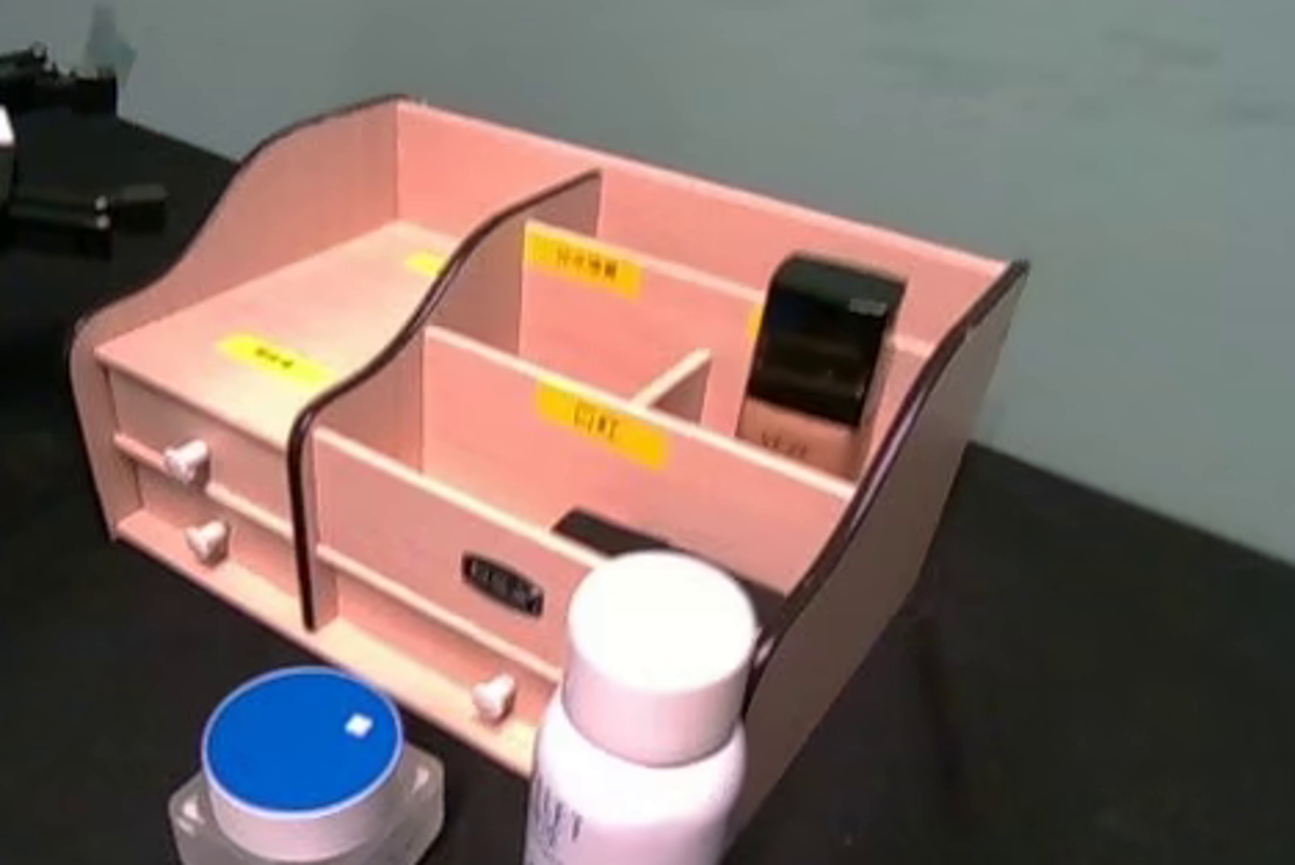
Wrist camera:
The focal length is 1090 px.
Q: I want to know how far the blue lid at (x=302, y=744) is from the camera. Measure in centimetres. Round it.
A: approximately 29 centimetres
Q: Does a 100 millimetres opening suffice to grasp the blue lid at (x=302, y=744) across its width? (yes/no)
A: yes
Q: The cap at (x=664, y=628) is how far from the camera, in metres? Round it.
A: approximately 0.20 metres
